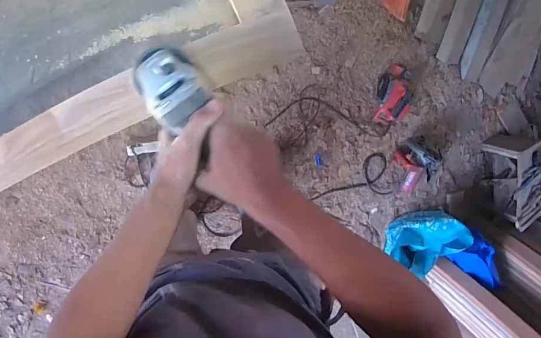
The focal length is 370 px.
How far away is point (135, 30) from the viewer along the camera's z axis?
48.1 centimetres

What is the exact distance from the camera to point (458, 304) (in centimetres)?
147.5

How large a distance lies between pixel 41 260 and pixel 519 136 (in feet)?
8.151

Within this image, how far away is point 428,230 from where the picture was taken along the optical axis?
1.425 meters

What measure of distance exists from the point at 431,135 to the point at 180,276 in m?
1.475

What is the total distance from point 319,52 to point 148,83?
106.3 centimetres

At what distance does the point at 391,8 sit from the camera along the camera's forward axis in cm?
132.7

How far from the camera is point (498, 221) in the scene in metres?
1.705

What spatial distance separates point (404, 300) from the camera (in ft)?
1.091

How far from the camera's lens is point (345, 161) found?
1.505m

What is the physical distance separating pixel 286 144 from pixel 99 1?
3.345ft

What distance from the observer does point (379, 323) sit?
1.135ft

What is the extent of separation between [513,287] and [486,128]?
82.7 centimetres

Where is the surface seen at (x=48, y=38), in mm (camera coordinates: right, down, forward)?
(-327, -206, 452)

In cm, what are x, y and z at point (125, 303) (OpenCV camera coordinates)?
(-15.7, 14.9, 35.9)

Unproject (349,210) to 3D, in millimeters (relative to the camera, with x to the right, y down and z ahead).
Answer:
(343, 174, 1544)

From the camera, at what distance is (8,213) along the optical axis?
1.143 m
